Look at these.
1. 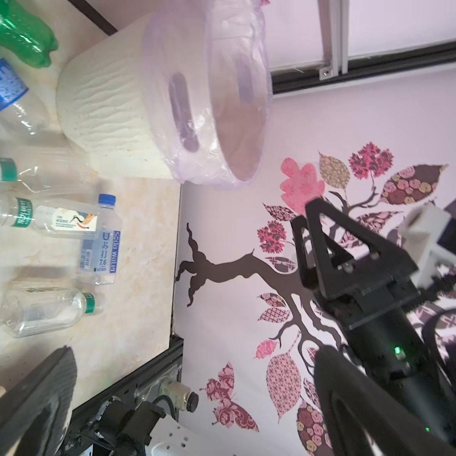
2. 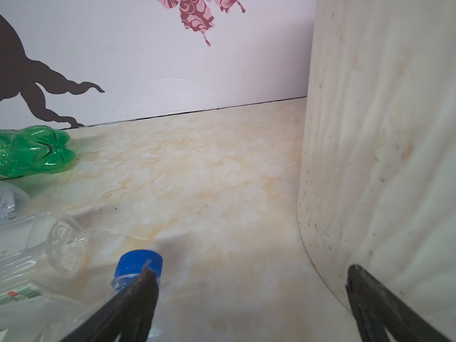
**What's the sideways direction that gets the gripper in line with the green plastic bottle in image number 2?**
left

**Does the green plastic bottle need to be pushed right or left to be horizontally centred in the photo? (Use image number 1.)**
right

